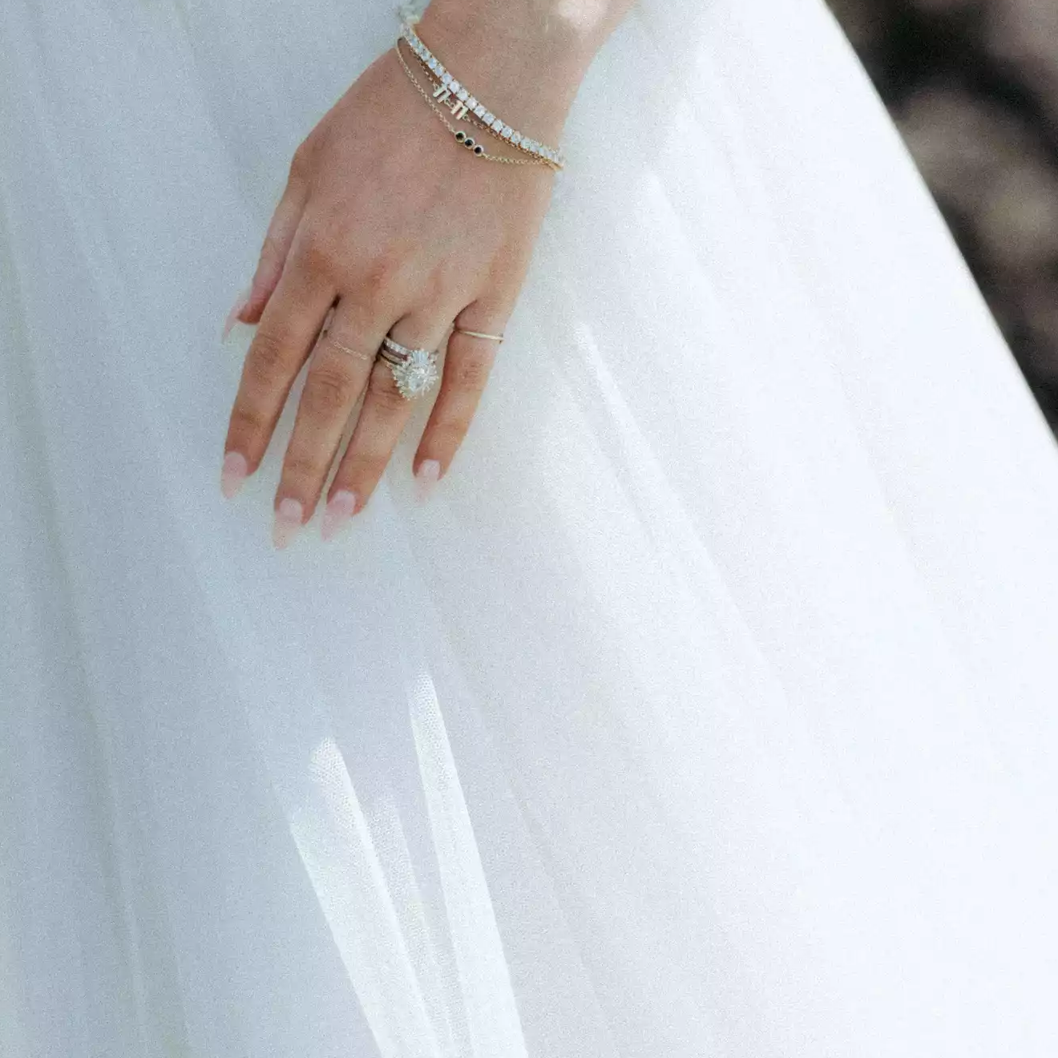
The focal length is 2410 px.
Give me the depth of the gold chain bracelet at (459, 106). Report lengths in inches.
29.1 inches.
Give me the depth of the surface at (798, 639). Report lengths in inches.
29.1 inches.
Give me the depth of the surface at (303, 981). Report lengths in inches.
26.6 inches.
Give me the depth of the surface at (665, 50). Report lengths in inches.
31.1 inches.
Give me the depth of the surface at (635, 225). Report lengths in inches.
30.1 inches.
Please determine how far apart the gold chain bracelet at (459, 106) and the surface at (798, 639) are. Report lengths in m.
0.194 metres.
